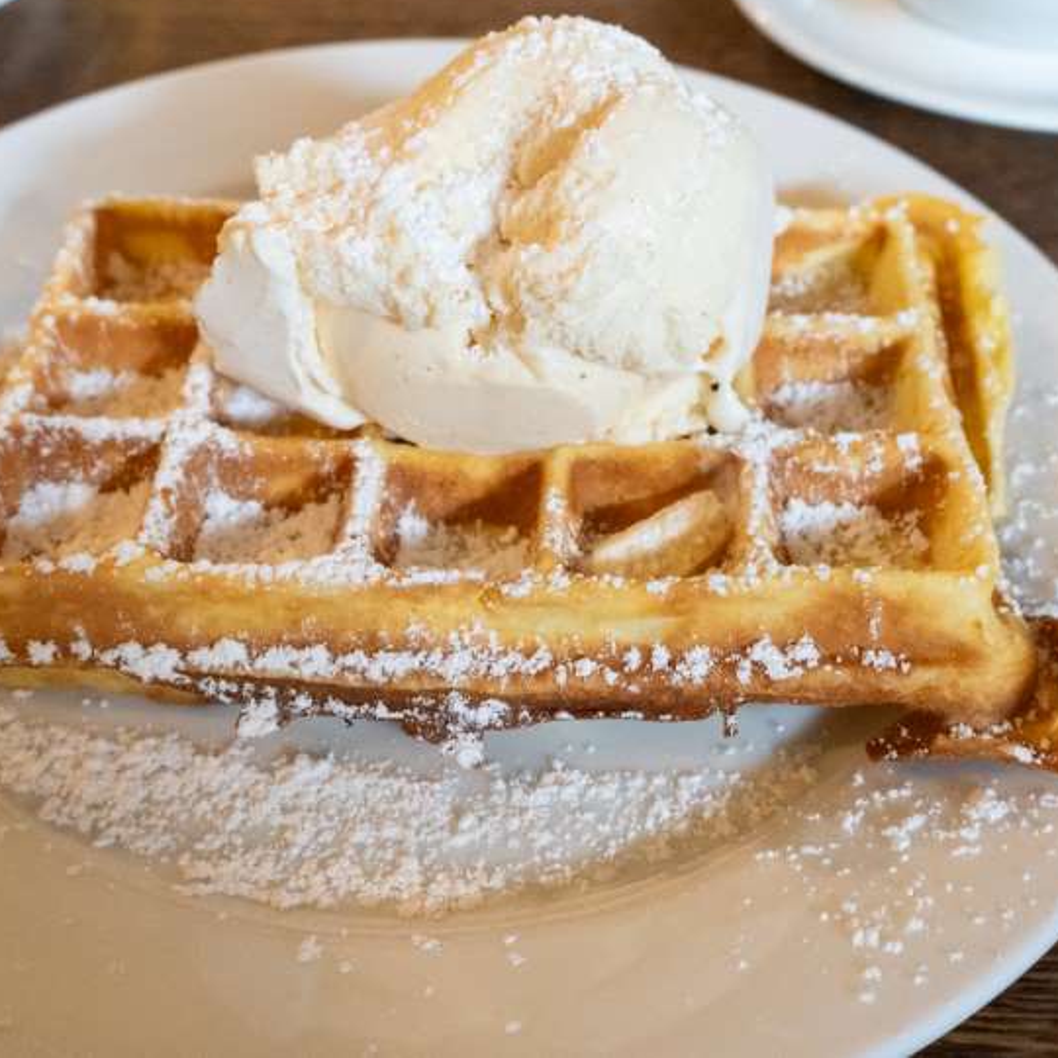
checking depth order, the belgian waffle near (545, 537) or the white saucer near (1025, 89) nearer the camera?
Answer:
The belgian waffle
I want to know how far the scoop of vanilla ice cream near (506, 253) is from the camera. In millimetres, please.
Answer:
About 269 millimetres
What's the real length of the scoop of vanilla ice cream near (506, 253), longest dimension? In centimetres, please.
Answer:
About 9.1 centimetres
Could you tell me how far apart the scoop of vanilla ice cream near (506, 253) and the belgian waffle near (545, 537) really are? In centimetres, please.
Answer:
About 4.4 centimetres
